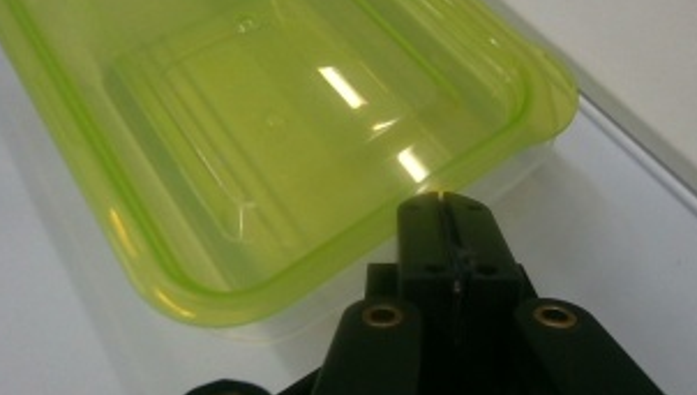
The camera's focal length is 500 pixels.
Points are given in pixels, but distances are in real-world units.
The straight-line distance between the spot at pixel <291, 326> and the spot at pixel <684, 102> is 148 millimetres.
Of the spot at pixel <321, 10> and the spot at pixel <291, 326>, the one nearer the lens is the spot at pixel <291, 326>.
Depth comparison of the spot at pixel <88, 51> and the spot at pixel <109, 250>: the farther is the spot at pixel <88, 51>.
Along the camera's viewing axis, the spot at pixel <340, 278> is 146 millimetres out.
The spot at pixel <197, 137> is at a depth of 181 millimetres.
